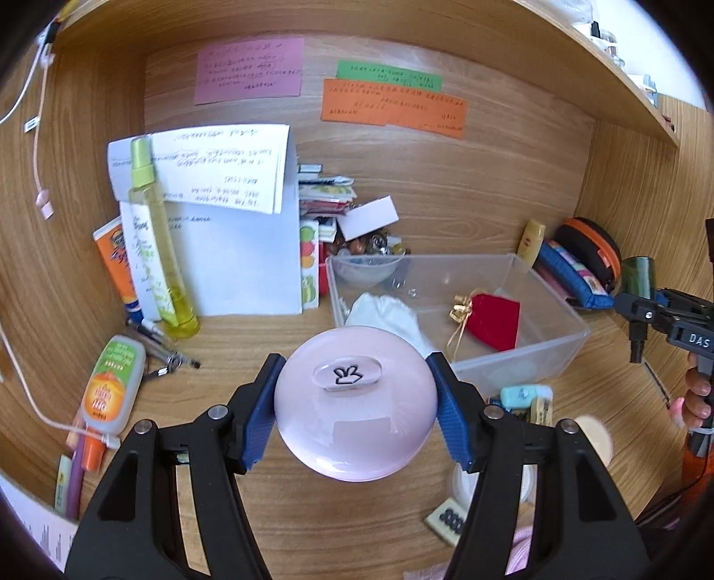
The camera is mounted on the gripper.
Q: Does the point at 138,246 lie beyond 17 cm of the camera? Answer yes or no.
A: Yes.
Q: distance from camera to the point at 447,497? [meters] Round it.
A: ~0.15 m.
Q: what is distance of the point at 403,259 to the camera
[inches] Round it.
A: ~12 in.
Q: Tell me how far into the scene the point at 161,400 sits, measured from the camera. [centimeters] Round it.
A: ~19 cm.
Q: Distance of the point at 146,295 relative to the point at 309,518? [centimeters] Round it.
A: ~29 cm.
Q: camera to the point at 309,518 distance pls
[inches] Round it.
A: ~5 in.
